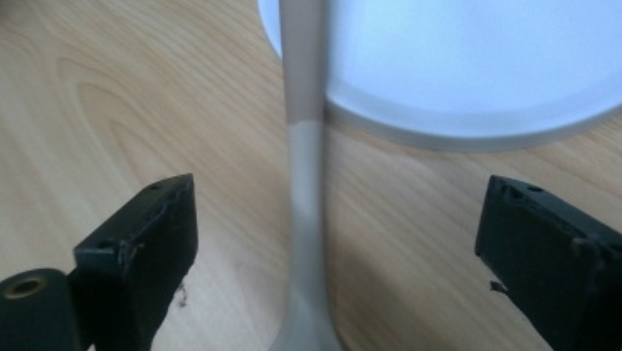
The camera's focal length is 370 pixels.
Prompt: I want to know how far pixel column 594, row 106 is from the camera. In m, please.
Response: Measured from the camera, pixel column 594, row 106 is 0.148m away.

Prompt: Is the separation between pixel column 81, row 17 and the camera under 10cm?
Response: No.

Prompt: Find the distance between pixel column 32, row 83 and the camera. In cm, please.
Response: In camera coordinates, pixel column 32, row 83 has a depth of 21.5cm.

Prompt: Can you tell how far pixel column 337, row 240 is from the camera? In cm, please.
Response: In camera coordinates, pixel column 337, row 240 has a depth of 15.4cm.

